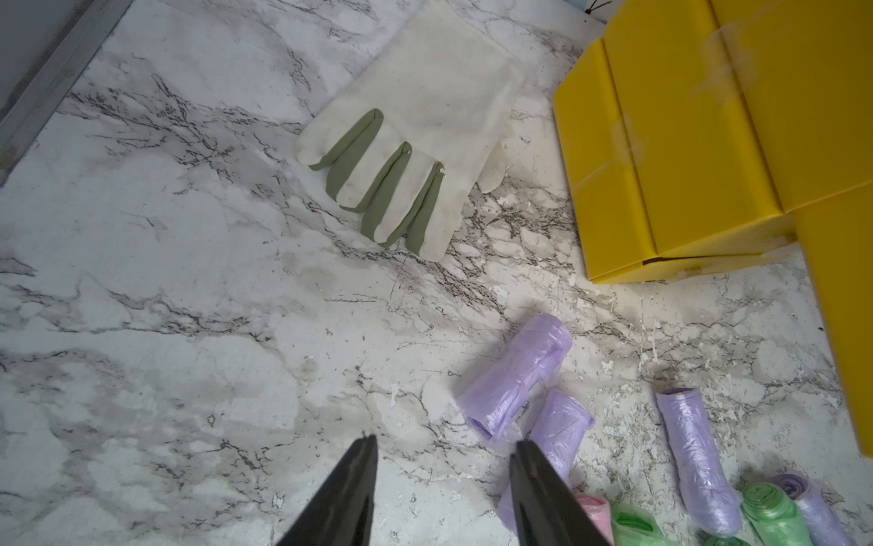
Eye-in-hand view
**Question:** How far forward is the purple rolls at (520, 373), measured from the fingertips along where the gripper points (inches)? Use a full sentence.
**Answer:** The fingertips would draw even with the purple rolls at (520, 373) after a forward move of 4.3 inches.

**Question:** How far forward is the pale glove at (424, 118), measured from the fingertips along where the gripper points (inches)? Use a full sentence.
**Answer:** The fingertips would draw even with the pale glove at (424, 118) after a forward move of 10.0 inches.

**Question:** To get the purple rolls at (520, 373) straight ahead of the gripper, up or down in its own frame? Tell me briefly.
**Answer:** It's down.

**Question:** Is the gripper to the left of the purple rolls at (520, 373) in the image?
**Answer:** yes

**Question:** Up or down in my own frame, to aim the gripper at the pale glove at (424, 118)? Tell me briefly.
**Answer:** Go up.

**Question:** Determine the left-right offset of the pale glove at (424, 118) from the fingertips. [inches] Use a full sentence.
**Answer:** In the left-right direction, the pale glove at (424, 118) is displaced from the claw by 0.6 inches left.

